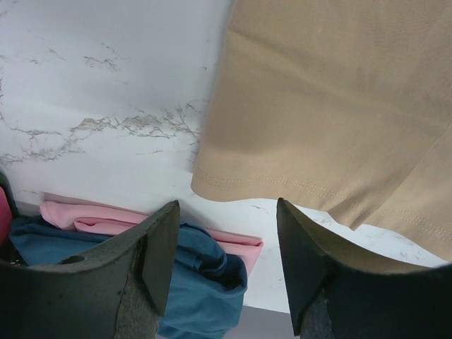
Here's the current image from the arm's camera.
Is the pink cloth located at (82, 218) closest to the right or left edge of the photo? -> left
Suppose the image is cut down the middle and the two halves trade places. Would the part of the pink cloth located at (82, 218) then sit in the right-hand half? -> yes
